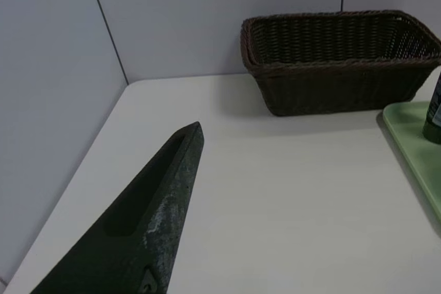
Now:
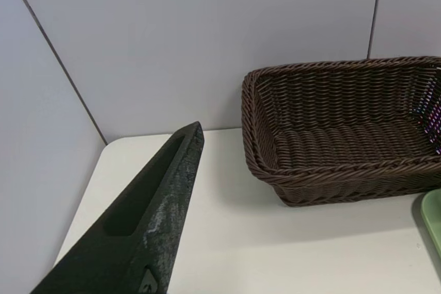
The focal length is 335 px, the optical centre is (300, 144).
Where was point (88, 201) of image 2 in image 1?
[114, 116]
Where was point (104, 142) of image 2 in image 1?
[126, 83]
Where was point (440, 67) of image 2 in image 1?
[399, 17]
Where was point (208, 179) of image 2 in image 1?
[212, 102]
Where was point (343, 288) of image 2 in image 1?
[317, 160]
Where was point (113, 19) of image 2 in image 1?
out of view
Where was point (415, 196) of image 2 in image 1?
[379, 111]
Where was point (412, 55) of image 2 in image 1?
[377, 8]
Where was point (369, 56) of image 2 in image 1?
[342, 9]
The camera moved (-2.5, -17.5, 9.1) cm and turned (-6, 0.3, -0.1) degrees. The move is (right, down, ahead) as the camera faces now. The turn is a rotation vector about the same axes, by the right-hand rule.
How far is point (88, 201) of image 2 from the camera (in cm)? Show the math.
Same point in image 1: (114, 116)
Lens distortion: small
Without the rotation = (114, 116) rotated by (6, -0.3, 0.1) degrees = (109, 80)
Parallax in y = 80 - 201 = -121 px
Pixels from centre = 80 - 144 = -64 px
Depth = (focal length · move down - pixels from centre · move ahead) / parallax = (335 · (-17.5) - (-64) · 9.1) / (-121) = (-5862.5 - (-582.4)) / (-121) = -5280.1 / (-121) = 43.6 cm
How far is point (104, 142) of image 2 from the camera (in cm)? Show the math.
Same point in image 1: (126, 83)
Lens distortion: small
Without the rotation = (126, 83) rotated by (6, -0.3, 0.1) degrees = (119, 45)
Parallax in y = 45 - 142 = -97 px
Pixels from centre = 45 - 144 = -99 px
Depth = (focal length · move down - pixels from centre · move ahead) / parallax = (335 · (-17.5) - (-99) · 9.1) / (-97) = (-5862.5 - (-900.9)) / (-97) = -4961.6 / (-97) = 51.2 cm
